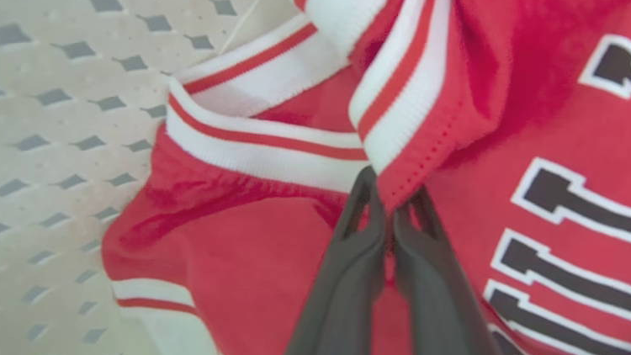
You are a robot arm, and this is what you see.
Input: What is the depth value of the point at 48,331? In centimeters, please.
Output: 13.9 cm, roughly.
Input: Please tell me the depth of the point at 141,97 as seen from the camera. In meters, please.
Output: Maybe 0.128 m.
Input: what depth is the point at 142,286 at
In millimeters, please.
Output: Approximately 151 mm.
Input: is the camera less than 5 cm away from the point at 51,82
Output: nope
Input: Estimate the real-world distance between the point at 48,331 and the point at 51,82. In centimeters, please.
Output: Roughly 7.8 cm.
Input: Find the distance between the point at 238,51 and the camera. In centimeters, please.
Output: Depth: 13.5 cm.
